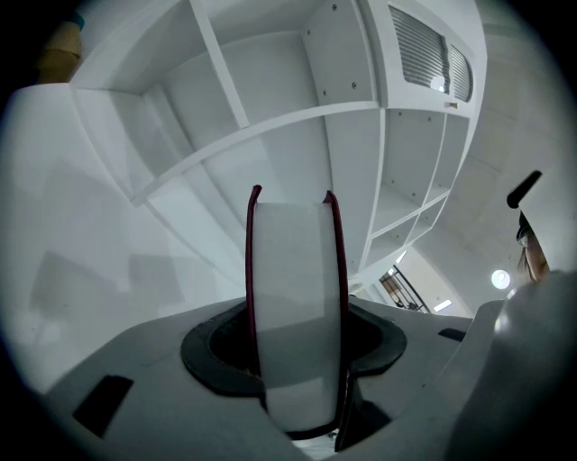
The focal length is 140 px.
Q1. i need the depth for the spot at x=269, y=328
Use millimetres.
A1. The camera is 78 mm from the spot at x=269, y=328.

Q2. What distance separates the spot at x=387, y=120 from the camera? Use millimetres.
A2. Looks like 400 mm.

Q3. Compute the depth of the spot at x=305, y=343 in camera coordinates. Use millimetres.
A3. Somewhere near 78 mm.

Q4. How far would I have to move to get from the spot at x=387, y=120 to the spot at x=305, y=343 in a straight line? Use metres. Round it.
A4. approx 0.73 m

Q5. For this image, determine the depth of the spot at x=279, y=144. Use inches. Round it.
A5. 16 in.

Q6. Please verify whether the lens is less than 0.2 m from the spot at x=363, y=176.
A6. No

